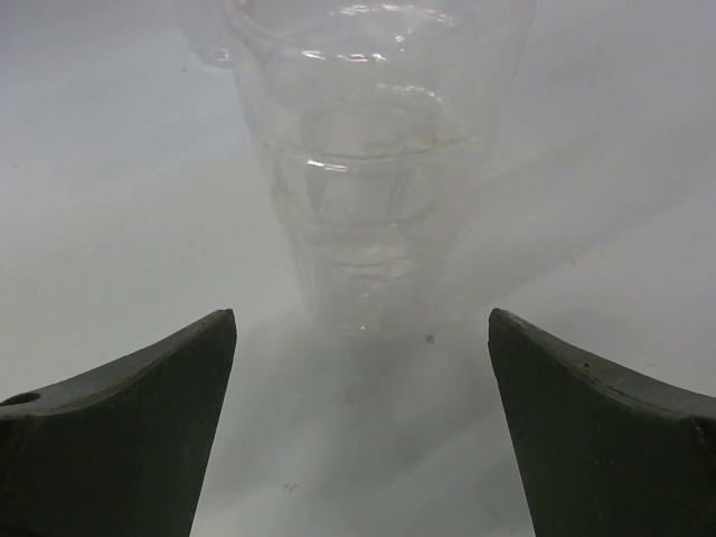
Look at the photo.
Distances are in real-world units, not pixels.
Kindly provide the distance between the point at column 660, row 39 and the point at column 395, row 311. Roughly is fine. Roughly 0.31 metres.
What's the distance to the point at column 660, row 39 from the camera position? Roughly is fine. Roughly 0.33 metres.
Give the depth of the point at column 406, row 58 relative to the camera. Roughly is fine. Roughly 0.31 metres.
Which one is deeper in the image, the point at column 10, row 175 or the point at column 140, row 426? The point at column 10, row 175.
What's the distance between the point at column 649, row 483 and the point at column 10, row 175? Roughly is fine. Roughly 0.33 metres.
Estimate the distance between the camera and the point at column 151, row 340. Roughly is fine. Roughly 0.20 metres.
Straight-line distance, the point at column 140, row 426 to the point at column 406, row 58? Roughly is fine. Roughly 0.30 metres.
What's the depth of the point at column 395, row 311 in this frame? Roughly is fine. Roughly 0.21 metres.
